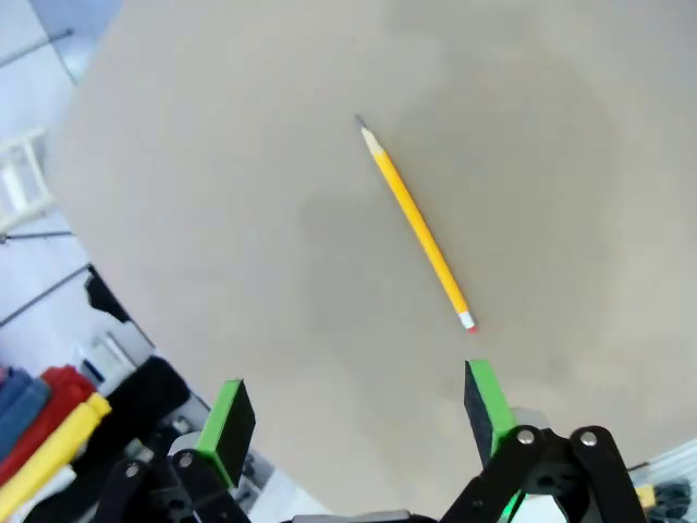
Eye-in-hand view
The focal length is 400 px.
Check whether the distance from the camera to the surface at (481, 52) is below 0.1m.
No.
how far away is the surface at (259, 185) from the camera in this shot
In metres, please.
0.267m.
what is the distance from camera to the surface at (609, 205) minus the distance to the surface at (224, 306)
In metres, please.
-0.135m.
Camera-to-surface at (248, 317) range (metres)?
0.329m.
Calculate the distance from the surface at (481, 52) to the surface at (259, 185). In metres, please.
0.169m.
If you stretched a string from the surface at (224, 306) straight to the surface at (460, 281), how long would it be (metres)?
0.200m.
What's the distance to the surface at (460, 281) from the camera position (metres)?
0.253m.
